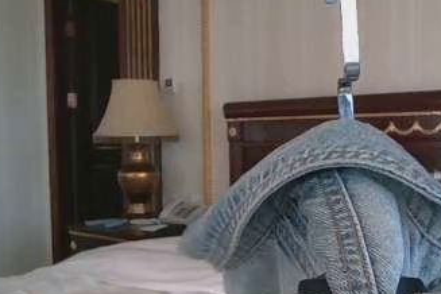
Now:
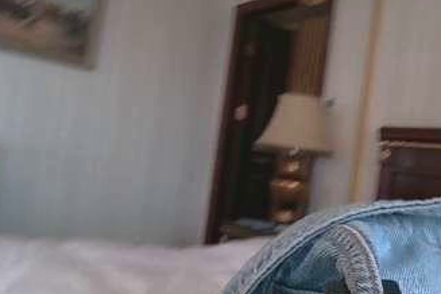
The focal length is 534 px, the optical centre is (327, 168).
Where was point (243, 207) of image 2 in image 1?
[90, 205]
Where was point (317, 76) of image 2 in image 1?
[150, 54]
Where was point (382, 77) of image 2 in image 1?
[219, 51]
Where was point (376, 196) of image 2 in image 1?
[231, 174]
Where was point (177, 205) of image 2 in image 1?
[13, 212]
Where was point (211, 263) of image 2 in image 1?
[58, 289]
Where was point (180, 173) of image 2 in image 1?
[10, 176]
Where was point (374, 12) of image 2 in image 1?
out of view
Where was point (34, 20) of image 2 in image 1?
out of view
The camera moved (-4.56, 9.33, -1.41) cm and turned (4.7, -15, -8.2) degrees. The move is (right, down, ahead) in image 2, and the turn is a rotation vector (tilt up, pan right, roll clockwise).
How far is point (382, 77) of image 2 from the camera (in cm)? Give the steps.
Same point in image 1: (219, 51)
Lens distortion: small
With the camera's turn undone = (219, 51) rotated by (-4.7, 15, 8.2) degrees = (375, 94)
Parallax in y = 94 − 77 = 17 px
Pixels from centre = 94 − 168 = -74 px
Depth = (focal length × move down − pixels from centre × move ahead) / parallax = (534 × 9.33 − (-74) × (-1.41)) / 17 = (4982.22 − 104.34) / 17 = 4877.88 / 17 = 286.9 cm
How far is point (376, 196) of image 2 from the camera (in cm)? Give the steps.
Same point in image 1: (231, 174)
Lens distortion: small
With the camera's turn undone = (231, 174) rotated by (-4.7, 15, 8.2) degrees = (368, 214)
Parallax in y = 214 − 196 = 18 px
Pixels from centre = 214 − 168 = 46 px
Depth = (focal length × move down − pixels from centre × move ahead) / parallax = (534 × 9.33 − 46 × (-1.41)) / 18 = (4982.22 − (-64.86)) / 18 = 5047.08 / 18 = 280.4 cm
